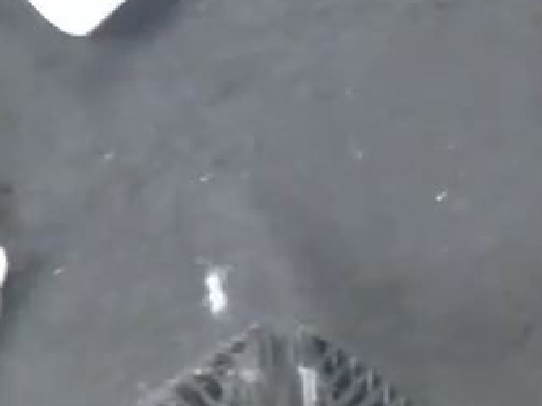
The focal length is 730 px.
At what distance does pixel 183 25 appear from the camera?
5.98 inches

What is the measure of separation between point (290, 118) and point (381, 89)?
0.021m

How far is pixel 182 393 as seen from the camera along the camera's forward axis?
109 mm

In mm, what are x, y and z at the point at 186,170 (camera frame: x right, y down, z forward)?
(-17, -7, 157)

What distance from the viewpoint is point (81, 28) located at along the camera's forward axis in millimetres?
143

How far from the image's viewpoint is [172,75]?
0.502ft

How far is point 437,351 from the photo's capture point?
173 millimetres

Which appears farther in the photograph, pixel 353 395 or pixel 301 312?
pixel 301 312

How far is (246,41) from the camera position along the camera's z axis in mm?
154

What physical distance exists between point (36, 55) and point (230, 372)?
75 mm

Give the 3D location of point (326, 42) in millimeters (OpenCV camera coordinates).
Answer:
(12, -34, 157)

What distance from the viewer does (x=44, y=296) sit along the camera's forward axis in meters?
0.156

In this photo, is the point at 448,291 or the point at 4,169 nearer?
the point at 4,169

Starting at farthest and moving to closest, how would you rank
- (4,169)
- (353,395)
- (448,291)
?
(448,291) > (4,169) > (353,395)

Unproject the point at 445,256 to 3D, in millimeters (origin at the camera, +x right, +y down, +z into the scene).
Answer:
(41, 12, 169)

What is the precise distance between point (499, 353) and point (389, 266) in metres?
0.038

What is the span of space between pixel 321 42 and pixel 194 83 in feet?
0.091

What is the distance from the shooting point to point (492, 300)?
17.3 cm

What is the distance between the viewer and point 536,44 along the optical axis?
0.165 m

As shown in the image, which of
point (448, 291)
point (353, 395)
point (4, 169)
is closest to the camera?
point (353, 395)

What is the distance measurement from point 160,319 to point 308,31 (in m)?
0.069

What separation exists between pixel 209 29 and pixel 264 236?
4.4 cm
